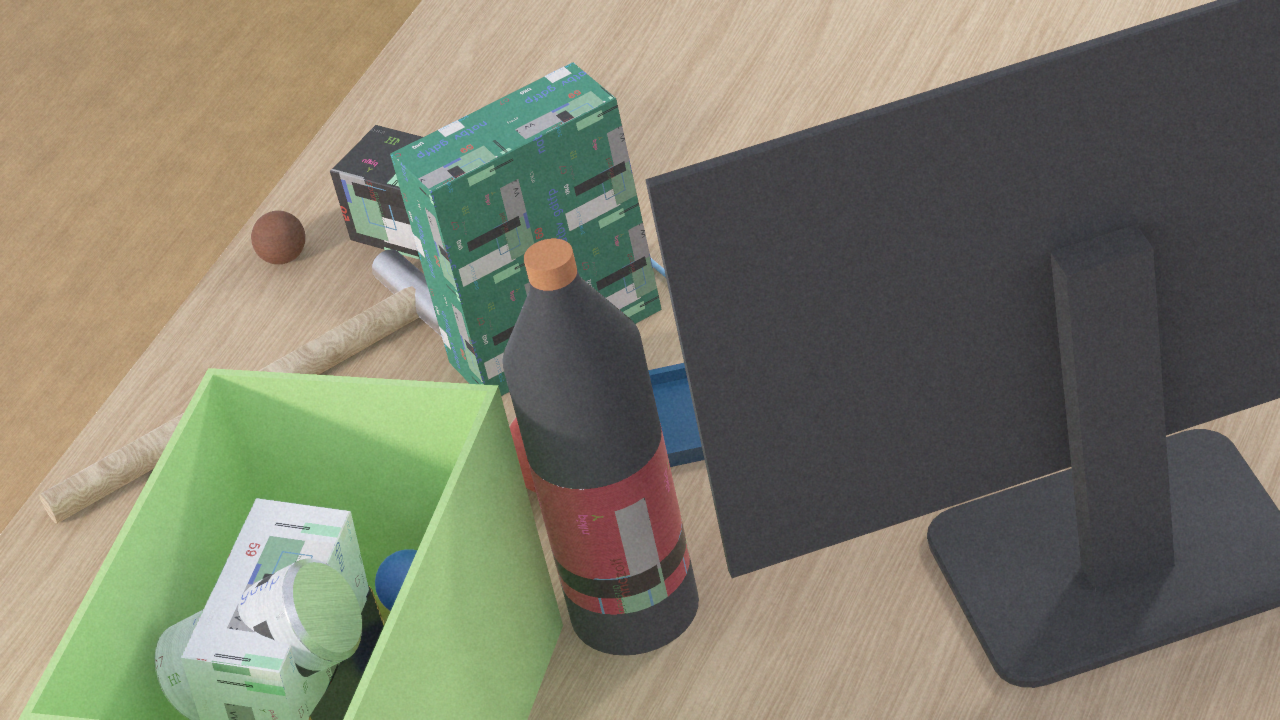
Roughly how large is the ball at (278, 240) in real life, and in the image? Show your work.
Physical span ≈ 4.2 cm
Opposite edges: (278, 210), (278, 264)
Span in the image = 264 − 210 = 54 px
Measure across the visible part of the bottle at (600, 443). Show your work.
Physical span ≈ 8.7 cm
Opposite edges: (528, 463), (661, 428)
Span in the image = √((661 − 528)² + (463 − 428)²) = 138 px
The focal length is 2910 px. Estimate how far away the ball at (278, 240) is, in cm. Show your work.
Distance from the camera = focal length × physical span / span in the image = 2910 × 4.2 / 54 = 226.3 cm
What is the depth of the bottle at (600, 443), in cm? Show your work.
Distance from the camera = focal length × physical span / span in the image = 2910 × 8.7 / 138 = 183.5 cm
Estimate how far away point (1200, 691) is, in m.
1.83
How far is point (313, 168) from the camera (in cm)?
240.2
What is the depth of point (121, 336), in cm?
362.8
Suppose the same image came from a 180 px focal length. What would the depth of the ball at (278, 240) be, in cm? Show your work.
Distance from the camera = focal length × physical span / span in the image = 180 × 4.2 / 54 = 14.0 cm
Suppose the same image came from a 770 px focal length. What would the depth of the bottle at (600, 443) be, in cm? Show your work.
Distance from the camera = focal length × physical span / span in the image = 770 × 8.7 / 138 = 48.5 cm
